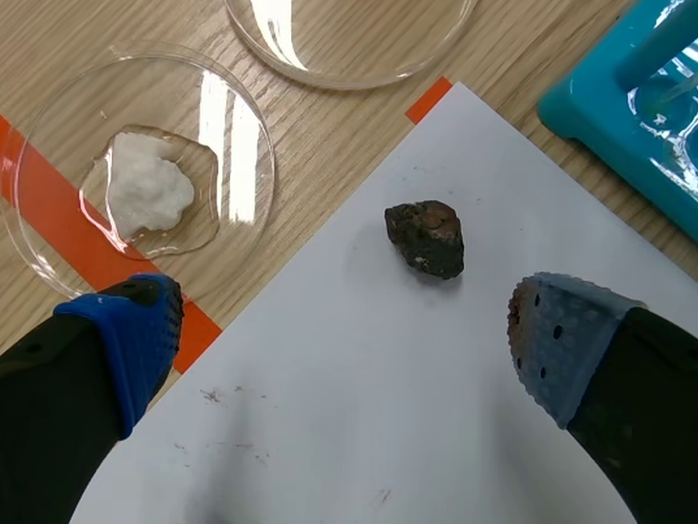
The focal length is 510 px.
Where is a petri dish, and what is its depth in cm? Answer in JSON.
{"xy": [326, 37], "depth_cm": 17.8}
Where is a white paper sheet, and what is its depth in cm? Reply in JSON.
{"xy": [358, 428], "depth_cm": 16.4}
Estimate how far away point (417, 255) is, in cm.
15.5
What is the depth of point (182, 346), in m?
0.169
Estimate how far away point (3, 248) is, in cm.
17.5
